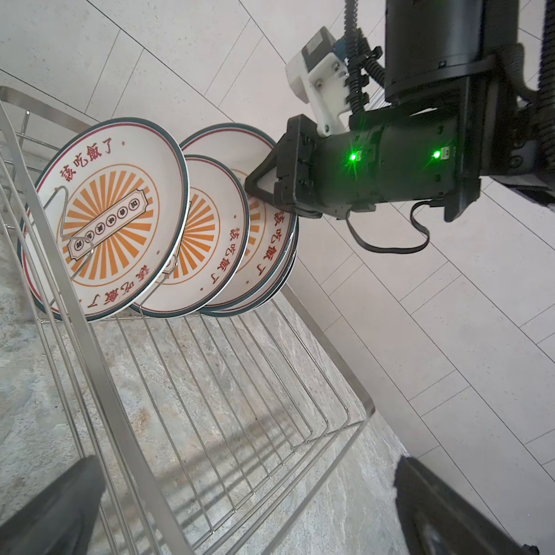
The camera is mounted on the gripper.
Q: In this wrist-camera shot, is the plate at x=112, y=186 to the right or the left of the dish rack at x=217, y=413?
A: left
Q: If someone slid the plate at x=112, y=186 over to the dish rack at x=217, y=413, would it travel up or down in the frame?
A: down
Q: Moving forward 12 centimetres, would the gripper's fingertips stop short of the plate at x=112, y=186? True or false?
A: True.
